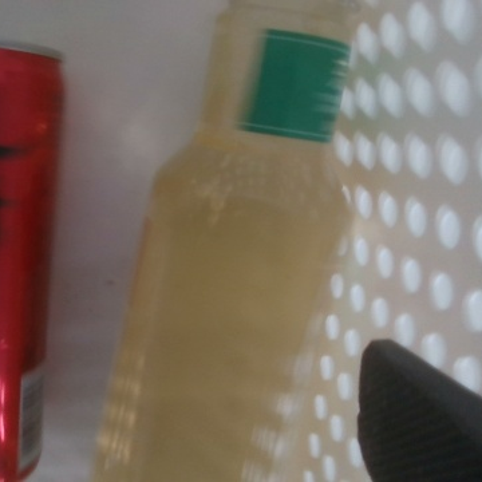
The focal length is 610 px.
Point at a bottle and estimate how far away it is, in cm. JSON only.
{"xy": [247, 222], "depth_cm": 18.5}
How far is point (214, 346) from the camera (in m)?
0.191
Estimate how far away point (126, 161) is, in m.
0.227
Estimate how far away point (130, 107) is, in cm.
22.3
